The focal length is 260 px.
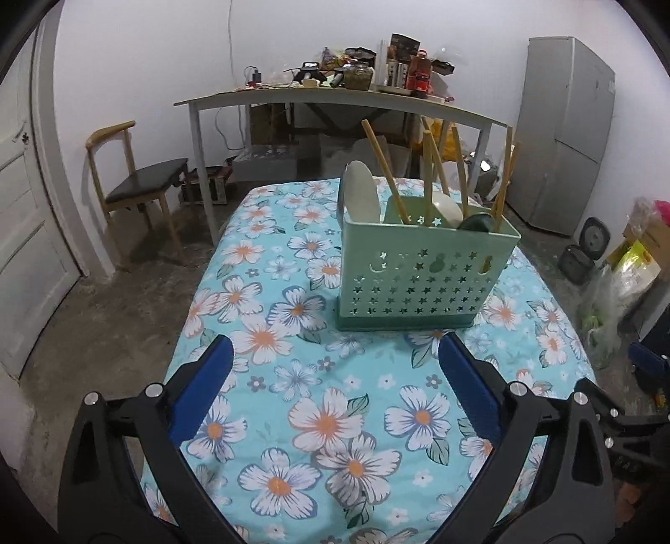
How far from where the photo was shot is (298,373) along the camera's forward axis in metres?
0.24

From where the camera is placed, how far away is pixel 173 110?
1.17 meters

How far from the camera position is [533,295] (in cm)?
33.5

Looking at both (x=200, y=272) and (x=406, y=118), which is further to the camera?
(x=406, y=118)

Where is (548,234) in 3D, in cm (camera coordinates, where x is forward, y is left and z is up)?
(157.2, -174.8, 26.5)

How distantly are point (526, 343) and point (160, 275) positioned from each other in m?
1.30

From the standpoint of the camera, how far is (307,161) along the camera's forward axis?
1206 millimetres

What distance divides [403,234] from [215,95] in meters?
0.91

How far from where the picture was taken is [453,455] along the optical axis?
17.2 cm

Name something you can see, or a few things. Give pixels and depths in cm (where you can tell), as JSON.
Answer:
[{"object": "blue flowered cloth", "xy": [293, 377], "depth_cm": 23.7}, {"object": "wide bowl", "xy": [362, 193], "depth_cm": 21.8}, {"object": "dark seat", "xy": [138, 184], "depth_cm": 82.7}, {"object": "tall grey fridge", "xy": [565, 130]}, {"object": "dark green rounded spoon", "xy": [475, 222], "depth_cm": 20.3}]

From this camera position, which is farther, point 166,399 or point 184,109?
point 184,109

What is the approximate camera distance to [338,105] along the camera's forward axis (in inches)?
59.89

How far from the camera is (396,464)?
0.17 metres

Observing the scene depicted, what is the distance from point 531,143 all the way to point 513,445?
90.02 inches

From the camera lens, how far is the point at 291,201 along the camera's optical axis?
20.17 inches

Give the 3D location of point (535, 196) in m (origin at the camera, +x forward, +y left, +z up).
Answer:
(1.468, -1.508, 0.527)

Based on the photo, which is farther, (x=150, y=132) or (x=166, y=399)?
(x=150, y=132)

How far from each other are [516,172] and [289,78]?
1874 mm
